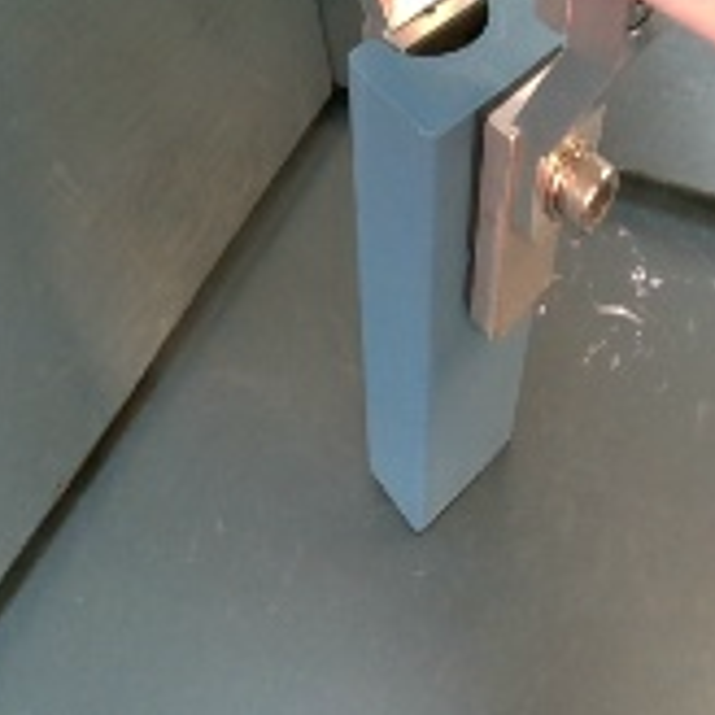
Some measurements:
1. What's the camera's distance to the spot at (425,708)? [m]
approx. 0.165 metres
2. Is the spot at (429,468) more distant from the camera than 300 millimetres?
no
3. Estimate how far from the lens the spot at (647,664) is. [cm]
approx. 16.2 centimetres
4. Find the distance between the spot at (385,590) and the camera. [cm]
approx. 18.2 centimetres
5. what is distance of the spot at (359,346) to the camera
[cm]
approx. 22.5 centimetres
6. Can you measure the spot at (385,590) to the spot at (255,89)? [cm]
approx. 15.2 centimetres
